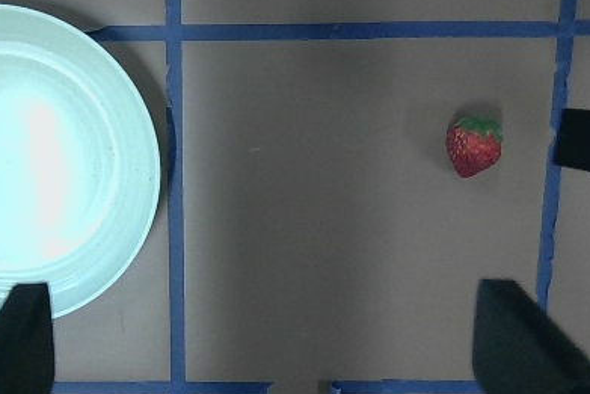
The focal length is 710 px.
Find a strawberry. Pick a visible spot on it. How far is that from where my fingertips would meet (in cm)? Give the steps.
Where the fingertips would meet: pixel (261, 302), depth ≈ 15.9 cm
Strawberry: pixel (473, 138), depth ≈ 41.1 cm
Forward = object depth - fingertip depth = 41.1 - 15.9 = 25.2 cm
Right of the fingertips ≈ 14.1 cm
Down from the fingertips ≈ -3.4 cm
Distance = √(forward² + right² + down²) = √(25.2² + 14.1² + (-3.4)²) = 29.1 cm
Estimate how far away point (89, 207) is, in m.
0.444
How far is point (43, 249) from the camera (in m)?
0.450
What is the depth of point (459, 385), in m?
0.469
